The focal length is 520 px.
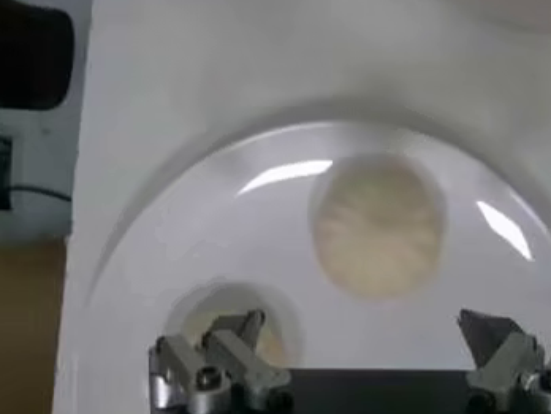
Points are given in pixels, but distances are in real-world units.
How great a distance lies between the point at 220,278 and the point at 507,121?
0.670 feet

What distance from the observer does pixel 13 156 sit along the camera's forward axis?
0.876 metres

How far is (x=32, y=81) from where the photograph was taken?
85.3 centimetres

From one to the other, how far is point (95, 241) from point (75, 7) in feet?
2.273

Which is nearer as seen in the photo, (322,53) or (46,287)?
(322,53)

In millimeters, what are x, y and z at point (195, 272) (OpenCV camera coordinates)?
(-47, 39, 323)

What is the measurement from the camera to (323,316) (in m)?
0.316

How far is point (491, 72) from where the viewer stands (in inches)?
12.46

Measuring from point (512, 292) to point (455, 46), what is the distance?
15.9 centimetres

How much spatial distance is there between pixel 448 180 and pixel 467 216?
0.025 m

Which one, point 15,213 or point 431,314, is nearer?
point 431,314

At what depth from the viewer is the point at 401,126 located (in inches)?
12.53

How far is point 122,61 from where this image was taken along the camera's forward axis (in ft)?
1.122

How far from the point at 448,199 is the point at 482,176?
0.024 m

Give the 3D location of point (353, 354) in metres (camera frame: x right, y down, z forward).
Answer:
(0.048, 0.089, 0.312)

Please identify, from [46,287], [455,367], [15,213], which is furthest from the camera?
[46,287]

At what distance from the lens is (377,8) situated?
0.328m

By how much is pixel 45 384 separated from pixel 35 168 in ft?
1.569

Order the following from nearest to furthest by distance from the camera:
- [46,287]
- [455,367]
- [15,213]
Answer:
1. [455,367]
2. [15,213]
3. [46,287]

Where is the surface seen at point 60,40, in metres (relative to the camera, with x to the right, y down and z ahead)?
(-0.342, -0.268, 0.874)

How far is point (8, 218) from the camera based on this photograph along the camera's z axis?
0.892 m

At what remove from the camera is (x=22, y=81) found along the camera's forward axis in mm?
847
